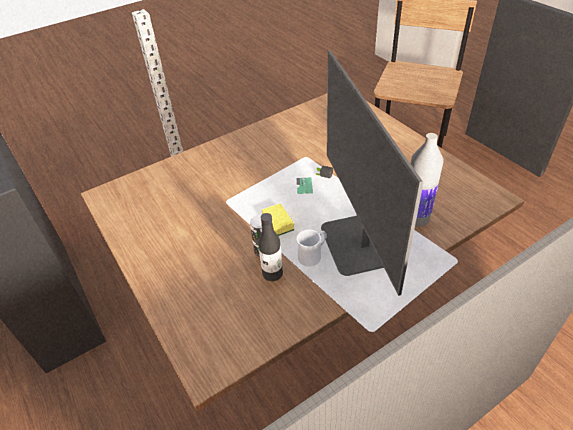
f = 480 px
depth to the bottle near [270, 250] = 1.3 m
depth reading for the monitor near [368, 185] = 1.2 m
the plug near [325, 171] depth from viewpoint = 1.7 m
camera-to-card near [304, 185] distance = 1.7 m
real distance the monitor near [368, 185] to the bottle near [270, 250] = 0.3 m
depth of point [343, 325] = 2.1 m
